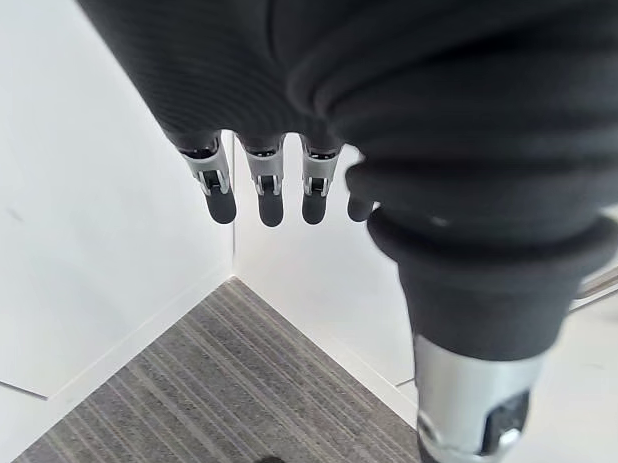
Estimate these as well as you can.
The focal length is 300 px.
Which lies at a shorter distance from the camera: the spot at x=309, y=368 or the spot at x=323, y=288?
the spot at x=323, y=288
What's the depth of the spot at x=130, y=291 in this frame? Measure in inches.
17.4 inches
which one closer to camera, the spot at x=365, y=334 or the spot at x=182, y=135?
the spot at x=182, y=135
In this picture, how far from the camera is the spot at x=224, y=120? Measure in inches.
3.3 inches
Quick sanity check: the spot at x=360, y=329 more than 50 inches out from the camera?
no
